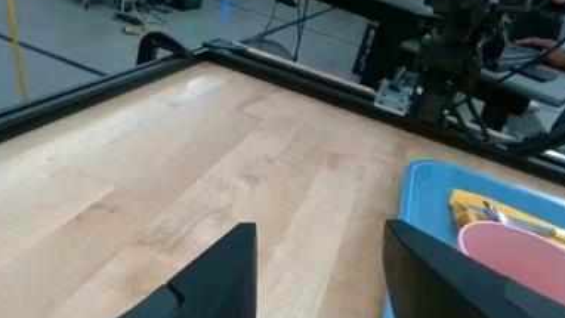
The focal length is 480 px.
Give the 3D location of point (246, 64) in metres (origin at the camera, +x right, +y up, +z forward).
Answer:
(-0.059, 0.154, 0.777)

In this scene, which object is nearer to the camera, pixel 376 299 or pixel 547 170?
pixel 376 299

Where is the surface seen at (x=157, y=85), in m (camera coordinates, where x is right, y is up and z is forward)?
(-0.165, 0.098, 0.626)

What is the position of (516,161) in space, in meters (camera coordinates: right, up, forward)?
(0.350, -0.004, 0.720)

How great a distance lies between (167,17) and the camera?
378.4 cm

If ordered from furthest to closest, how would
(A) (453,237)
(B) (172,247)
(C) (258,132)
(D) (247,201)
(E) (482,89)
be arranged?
1. (E) (482,89)
2. (C) (258,132)
3. (A) (453,237)
4. (D) (247,201)
5. (B) (172,247)

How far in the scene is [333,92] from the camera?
759 mm

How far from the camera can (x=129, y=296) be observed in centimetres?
30.0

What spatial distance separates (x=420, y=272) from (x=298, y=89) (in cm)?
69.2

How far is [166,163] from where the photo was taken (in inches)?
17.90

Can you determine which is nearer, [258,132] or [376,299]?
[376,299]

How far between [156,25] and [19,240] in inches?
135.59

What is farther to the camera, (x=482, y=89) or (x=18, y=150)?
(x=482, y=89)

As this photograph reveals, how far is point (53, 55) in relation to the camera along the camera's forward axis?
2.766 m

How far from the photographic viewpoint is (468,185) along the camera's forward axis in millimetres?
572

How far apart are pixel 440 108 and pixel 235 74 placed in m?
0.320

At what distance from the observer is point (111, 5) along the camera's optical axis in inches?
152.38

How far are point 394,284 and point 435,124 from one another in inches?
26.70

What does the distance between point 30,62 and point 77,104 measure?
242.8cm

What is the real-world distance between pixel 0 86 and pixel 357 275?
2.459 meters

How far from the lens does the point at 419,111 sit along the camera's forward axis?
2.435ft

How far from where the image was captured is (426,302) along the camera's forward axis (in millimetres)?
83

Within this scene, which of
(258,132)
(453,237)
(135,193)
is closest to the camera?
(135,193)
